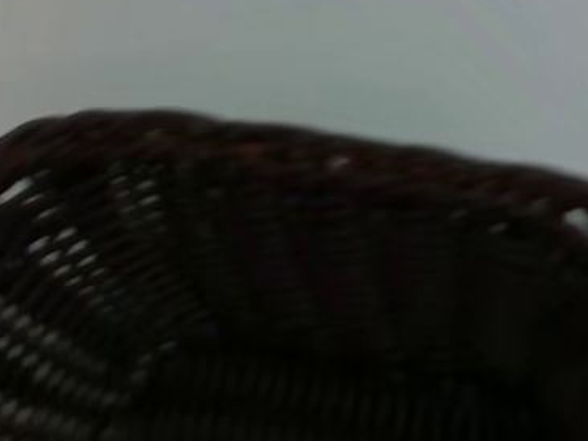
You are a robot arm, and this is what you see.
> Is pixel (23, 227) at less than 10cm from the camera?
No.
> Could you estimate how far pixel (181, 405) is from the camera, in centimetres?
Around 33.2cm.
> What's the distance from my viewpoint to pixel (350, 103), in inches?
Around 14.6in.
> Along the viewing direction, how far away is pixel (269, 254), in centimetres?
Around 28.6cm.
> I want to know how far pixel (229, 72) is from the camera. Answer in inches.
Around 15.3in.
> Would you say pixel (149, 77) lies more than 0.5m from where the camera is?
No.
